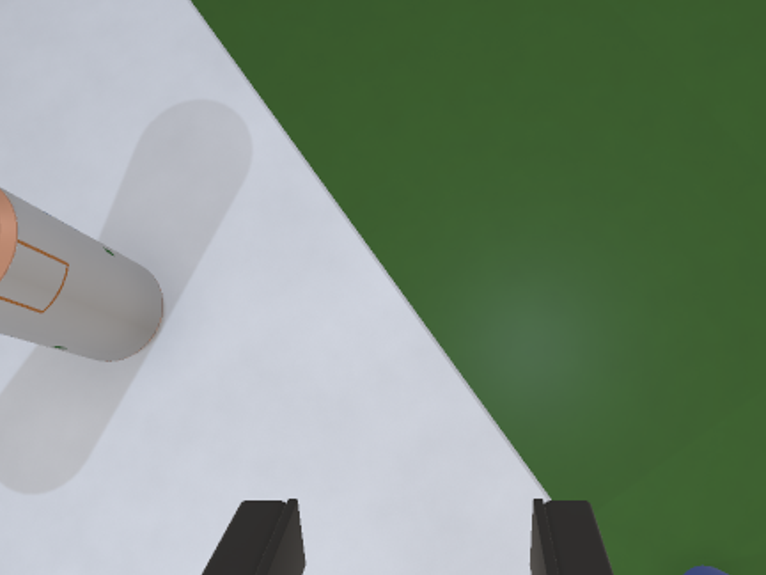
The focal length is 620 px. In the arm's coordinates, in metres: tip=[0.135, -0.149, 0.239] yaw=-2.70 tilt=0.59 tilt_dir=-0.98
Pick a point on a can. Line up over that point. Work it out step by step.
Can: pixel (18, 272)
Where the gripper would land: (484, 500)
Error right in the picture ~ -0.203 m
Error up in the picture ~ 0.105 m
Picture right, in the arm's axes = (cos(yaw), sin(yaw)) = (cos(-2.70), sin(-2.70)) = (-0.904, -0.427)
Picture up, in the arm's axes = (-sin(yaw), cos(yaw)) = (0.427, -0.904)
Move = error right * picture right + error up * picture up = -0.203 * (-0.904, -0.427) + 0.105 * (0.427, -0.904) = (0.228, -0.008) m
Target = tip + move = (0.135, -0.149) + (0.228, -0.008) = (0.363, -0.157) m
Distance to move = sqrt(0.228**2 + (-0.008)**2) = 0.228 m
Already lined up (within 0.02 m)? 0.228 >= 0.02, so no
